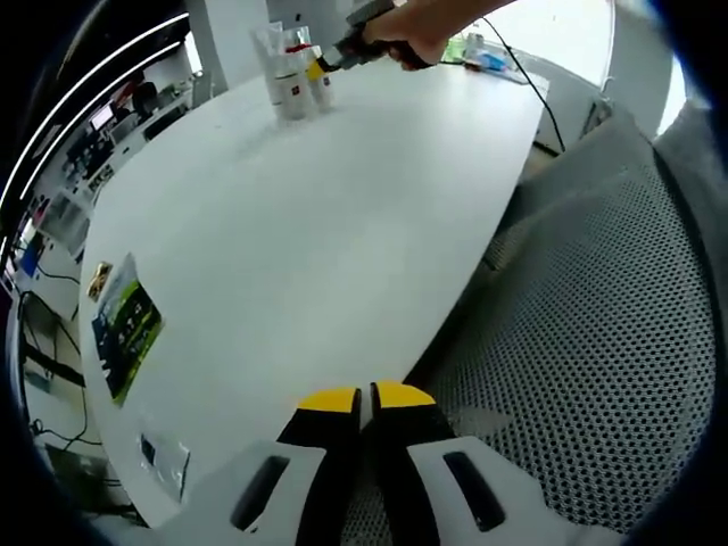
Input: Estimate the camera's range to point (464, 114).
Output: 31.5 centimetres.
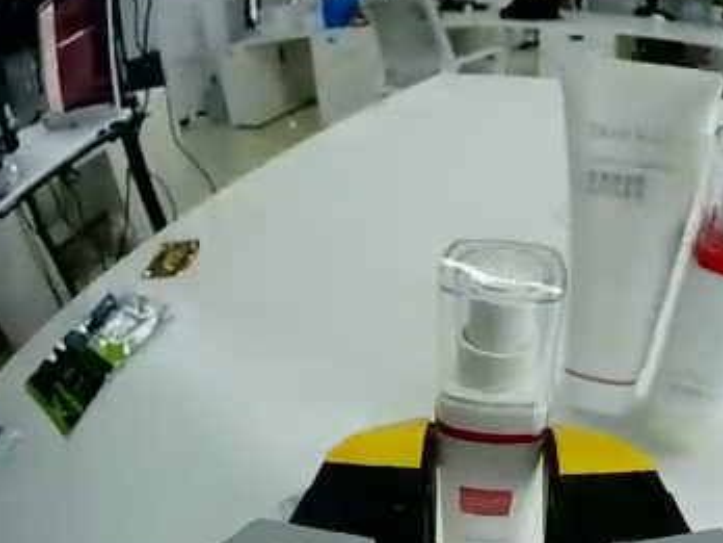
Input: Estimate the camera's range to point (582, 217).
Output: 15.3 centimetres.
